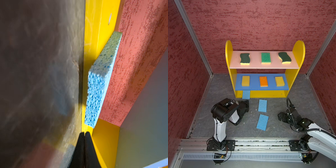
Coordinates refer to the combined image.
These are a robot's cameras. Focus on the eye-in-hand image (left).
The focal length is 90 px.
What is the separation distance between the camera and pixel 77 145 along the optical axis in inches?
2.96

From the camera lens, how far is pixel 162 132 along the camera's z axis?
15.5cm

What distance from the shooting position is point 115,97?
60.6 centimetres

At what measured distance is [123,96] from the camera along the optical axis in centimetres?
57.3

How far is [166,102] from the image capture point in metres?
0.168

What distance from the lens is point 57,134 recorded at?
0.263 feet

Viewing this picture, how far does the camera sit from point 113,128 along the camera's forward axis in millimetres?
473

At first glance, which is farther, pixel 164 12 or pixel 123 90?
pixel 123 90

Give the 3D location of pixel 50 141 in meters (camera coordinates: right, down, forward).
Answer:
(-0.025, 0.041, 0.072)

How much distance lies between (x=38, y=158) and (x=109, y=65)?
81 millimetres

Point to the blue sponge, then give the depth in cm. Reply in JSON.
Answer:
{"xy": [99, 87], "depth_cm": 7.7}

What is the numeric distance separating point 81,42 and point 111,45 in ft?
0.178

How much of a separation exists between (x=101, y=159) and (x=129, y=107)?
340 millimetres

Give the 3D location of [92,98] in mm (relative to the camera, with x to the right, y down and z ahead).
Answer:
(8, 13, 89)

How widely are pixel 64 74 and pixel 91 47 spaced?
3.6 centimetres

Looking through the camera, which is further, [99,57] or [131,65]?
[131,65]

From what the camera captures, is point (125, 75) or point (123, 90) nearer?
point (125, 75)

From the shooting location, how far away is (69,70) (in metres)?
0.071
